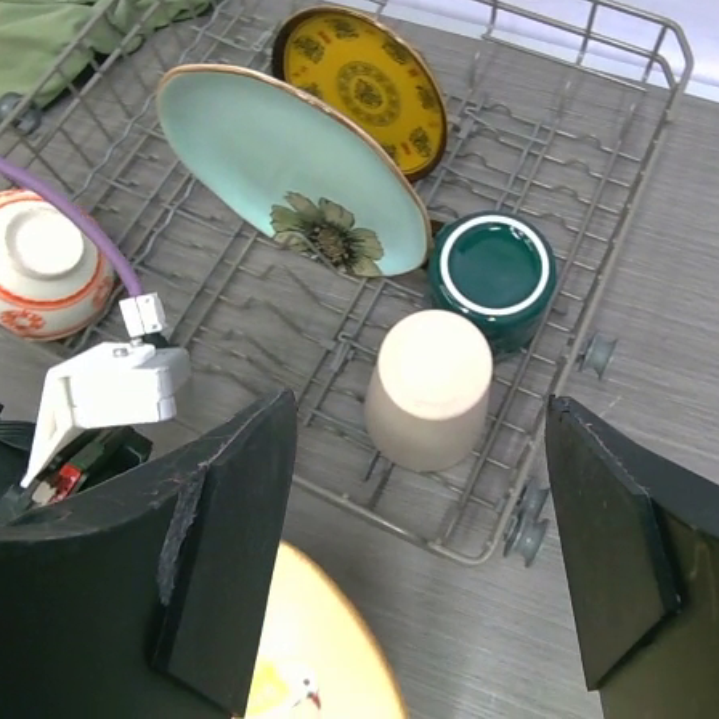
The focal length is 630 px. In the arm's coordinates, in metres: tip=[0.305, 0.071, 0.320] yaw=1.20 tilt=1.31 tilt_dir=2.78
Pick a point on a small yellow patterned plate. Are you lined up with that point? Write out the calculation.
Small yellow patterned plate: at (336, 53)
Where the gripper would land if it went straight down: (432, 547)
Offset right in the image ≈ -0.073 m
Offset up in the image ≈ 0.336 m
Image right, in the arm's axes = (cos(yaw), sin(yaw)) = (cos(1.20), sin(1.20)) = (0.362, 0.932)
Image up, in the arm's axes = (-sin(yaw), cos(yaw)) = (-0.932, 0.362)
Move = offset right · image right + offset up · image up = -0.073 · (0.362, 0.932) + 0.336 · (-0.932, 0.362) = (-0.340, 0.054) m
Goal = tip + move = (0.305, 0.071) + (-0.340, 0.054) = (-0.035, 0.125) m
Length of the move = √((-0.340)² + 0.054²) = 0.344 m
Lined up (within 0.02 m)? 0.344 ≥ 0.02, so no
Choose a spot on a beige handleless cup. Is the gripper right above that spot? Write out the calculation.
Beige handleless cup: at (424, 406)
Where the gripper would land if it went straight down: (432, 547)
Offset right in the image ≈ -0.002 m
Offset up in the image ≈ 0.056 m
Image right, in the arm's axes = (cos(yaw), sin(yaw)) = (cos(1.20), sin(1.20)) = (0.362, 0.932)
Image up, in the arm's axes = (-sin(yaw), cos(yaw)) = (-0.932, 0.362)
Move = offset right · image right + offset up · image up = -0.002 · (0.362, 0.932) + 0.056 · (-0.932, 0.362) = (-0.053, 0.018) m
Goal = tip + move = (0.305, 0.071) + (-0.053, 0.018) = (0.252, 0.089) m
Length of the move = √((-0.053)² + 0.018²) = 0.056 m
Lined up (within 0.02 m)? 0.056 ≥ 0.02, so no
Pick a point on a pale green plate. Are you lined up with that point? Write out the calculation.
Pale green plate: at (272, 150)
Where the gripper would land if it went straight down: (432, 547)
Offset right in the image ≈ -0.106 m
Offset up in the image ≈ 0.238 m
Image right, in the arm's axes = (cos(yaw), sin(yaw)) = (cos(1.20), sin(1.20)) = (0.362, 0.932)
Image up, in the arm's axes = (-sin(yaw), cos(yaw)) = (-0.932, 0.362)
Move = offset right · image right + offset up · image up = -0.106 · (0.362, 0.932) + 0.238 · (-0.932, 0.362) = (-0.260, -0.013) m
Goal = tip + move = (0.305, 0.071) + (-0.260, -0.013) = (0.045, 0.058) m
Length of the move = √((-0.260)² + (-0.013)²) = 0.260 m
Lined up (within 0.02 m)? 0.260 ≥ 0.02, so no
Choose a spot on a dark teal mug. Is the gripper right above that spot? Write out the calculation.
Dark teal mug: at (493, 262)
Where the gripper would land if it went straight down: (432, 547)
Offset right in the image ≈ 0.039 m
Offset up in the image ≈ 0.167 m
Image right, in the arm's axes = (cos(yaw), sin(yaw)) = (cos(1.20), sin(1.20)) = (0.362, 0.932)
Image up, in the arm's axes = (-sin(yaw), cos(yaw)) = (-0.932, 0.362)
Move = offset right · image right + offset up · image up = 0.039 · (0.362, 0.932) + 0.167 · (-0.932, 0.362) = (-0.142, 0.097) m
Goal = tip + move = (0.305, 0.071) + (-0.142, 0.097) = (0.163, 0.168) m
Length of the move = √((-0.142)² + 0.097²) = 0.172 m
Lined up (within 0.02 m)? 0.172 ≥ 0.02, so no
